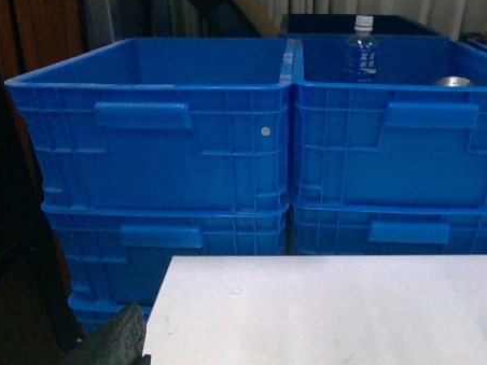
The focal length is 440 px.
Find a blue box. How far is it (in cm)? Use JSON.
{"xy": [144, 123], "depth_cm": 46.5}
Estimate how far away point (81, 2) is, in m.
0.809
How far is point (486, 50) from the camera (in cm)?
76.3
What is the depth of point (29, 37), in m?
0.803
